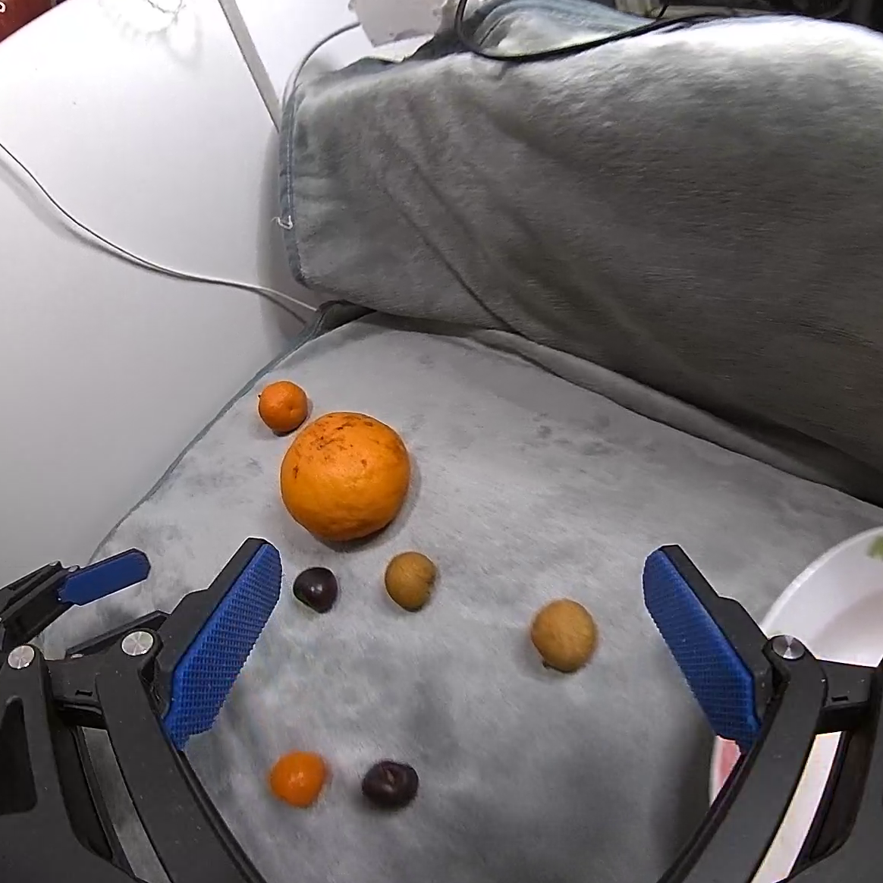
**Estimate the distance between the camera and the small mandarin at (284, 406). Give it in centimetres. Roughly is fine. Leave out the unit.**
32

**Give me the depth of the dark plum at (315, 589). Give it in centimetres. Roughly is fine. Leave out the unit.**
22

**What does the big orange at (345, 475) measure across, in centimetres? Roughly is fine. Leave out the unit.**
7

